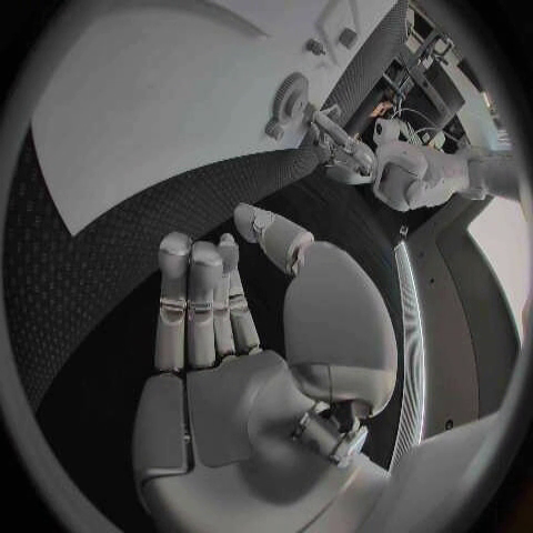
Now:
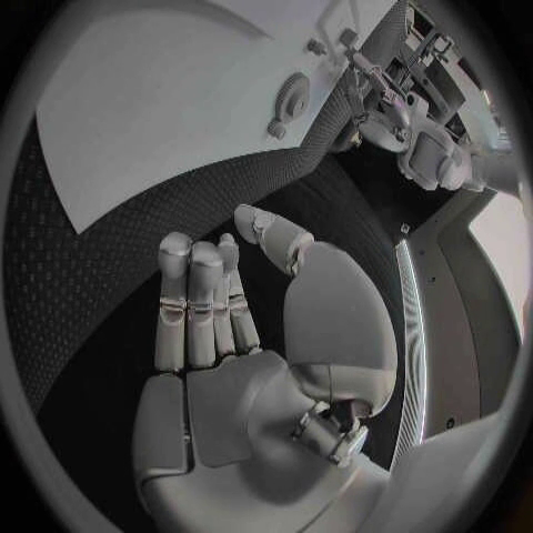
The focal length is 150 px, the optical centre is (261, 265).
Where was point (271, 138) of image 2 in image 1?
[269, 138]
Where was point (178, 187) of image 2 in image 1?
[175, 187]
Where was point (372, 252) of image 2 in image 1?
[371, 253]
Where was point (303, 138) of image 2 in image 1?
[302, 139]
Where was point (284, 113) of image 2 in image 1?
[283, 114]
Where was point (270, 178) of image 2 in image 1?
[269, 178]
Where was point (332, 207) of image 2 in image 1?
[331, 207]
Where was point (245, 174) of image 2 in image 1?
[244, 175]
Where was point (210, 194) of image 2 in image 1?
[208, 195]
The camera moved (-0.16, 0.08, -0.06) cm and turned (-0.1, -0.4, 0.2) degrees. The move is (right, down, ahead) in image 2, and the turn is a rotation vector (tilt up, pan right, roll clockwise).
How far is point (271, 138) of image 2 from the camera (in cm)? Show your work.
In image 1: (269, 138)
Lens distortion: too large to triangulate
Depth: about 20.0 cm
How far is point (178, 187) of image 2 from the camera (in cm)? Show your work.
In image 1: (175, 187)
Lens distortion: too large to triangulate
Depth: about 13.2 cm
